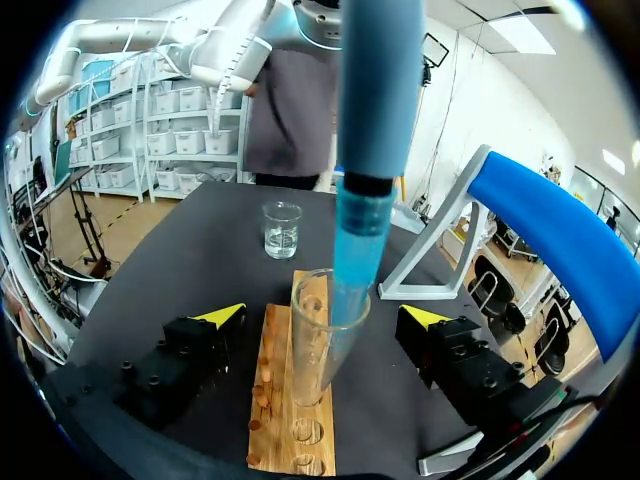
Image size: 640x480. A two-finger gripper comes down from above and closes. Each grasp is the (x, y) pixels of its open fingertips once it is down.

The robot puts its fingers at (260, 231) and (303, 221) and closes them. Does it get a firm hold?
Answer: Yes

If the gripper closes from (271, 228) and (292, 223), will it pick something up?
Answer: No

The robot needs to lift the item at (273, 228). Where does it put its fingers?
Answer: [[255, 224], [305, 227]]

